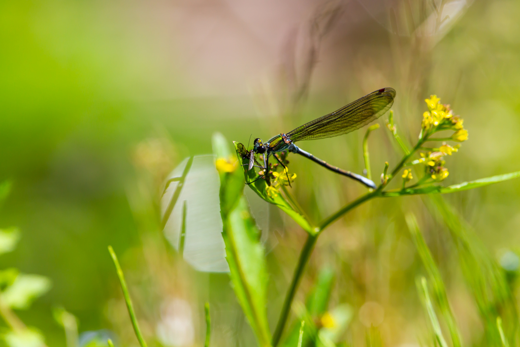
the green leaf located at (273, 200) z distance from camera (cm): 11.5
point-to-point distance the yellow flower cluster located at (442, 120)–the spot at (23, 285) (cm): 12.6
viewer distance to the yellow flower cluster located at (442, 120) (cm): 12.2
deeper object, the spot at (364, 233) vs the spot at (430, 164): spot at (364, 233)
